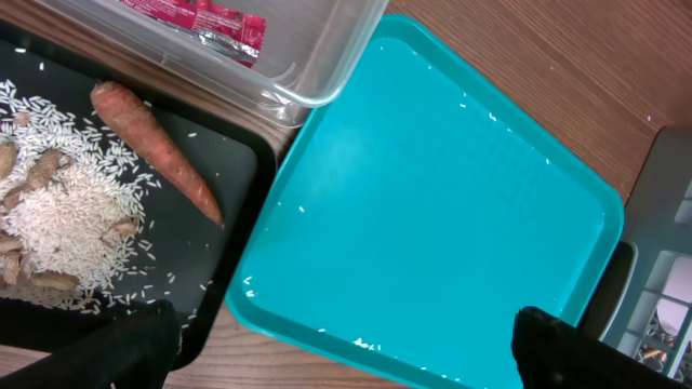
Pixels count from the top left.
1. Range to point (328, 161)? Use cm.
It's 31.1 centimeters away.
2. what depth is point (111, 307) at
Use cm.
Approximately 26.8 centimeters.
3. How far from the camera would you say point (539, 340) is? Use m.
Point (539, 340) sits about 0.084 meters away.
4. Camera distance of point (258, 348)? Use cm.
About 31.5 centimeters from the camera.
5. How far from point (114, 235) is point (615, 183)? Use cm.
Best guess: 54.5 centimeters.
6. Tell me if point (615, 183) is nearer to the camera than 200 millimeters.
No
